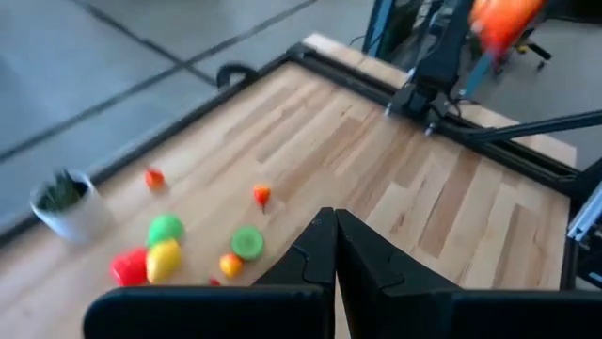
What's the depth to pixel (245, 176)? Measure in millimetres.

~577mm

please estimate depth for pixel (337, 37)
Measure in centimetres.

~268.8cm

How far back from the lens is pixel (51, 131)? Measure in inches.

~66.7in

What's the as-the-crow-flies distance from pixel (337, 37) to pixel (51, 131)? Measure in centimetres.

~220.8cm

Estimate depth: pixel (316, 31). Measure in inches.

~106.9in

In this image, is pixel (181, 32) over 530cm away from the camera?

nope

